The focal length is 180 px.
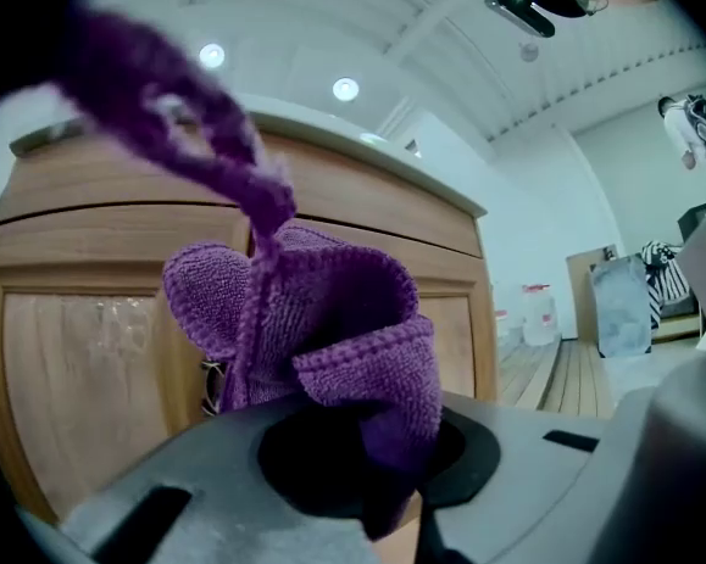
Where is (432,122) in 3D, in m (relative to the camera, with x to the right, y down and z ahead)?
(1.519, -3.256, 2.805)

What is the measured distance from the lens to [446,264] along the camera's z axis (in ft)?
0.573

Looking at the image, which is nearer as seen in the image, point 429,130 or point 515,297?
point 515,297

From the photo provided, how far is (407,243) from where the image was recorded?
15.2 cm

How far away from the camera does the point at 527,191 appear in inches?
61.89

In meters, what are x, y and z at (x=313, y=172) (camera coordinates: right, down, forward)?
(-0.029, -0.079, 0.121)

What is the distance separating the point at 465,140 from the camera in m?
1.717

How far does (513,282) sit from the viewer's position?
181.5 cm

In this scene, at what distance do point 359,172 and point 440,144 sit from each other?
12.737ft

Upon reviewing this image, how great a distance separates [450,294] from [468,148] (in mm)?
3444

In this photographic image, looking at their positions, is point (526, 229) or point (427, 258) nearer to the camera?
point (427, 258)

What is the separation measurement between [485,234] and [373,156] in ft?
9.104

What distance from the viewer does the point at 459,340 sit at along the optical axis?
0.172 meters

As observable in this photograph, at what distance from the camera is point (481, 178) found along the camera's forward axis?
2.130 m

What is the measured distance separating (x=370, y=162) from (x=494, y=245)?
271.6 centimetres

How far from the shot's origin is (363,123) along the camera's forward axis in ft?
12.738

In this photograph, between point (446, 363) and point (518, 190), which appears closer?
point (446, 363)
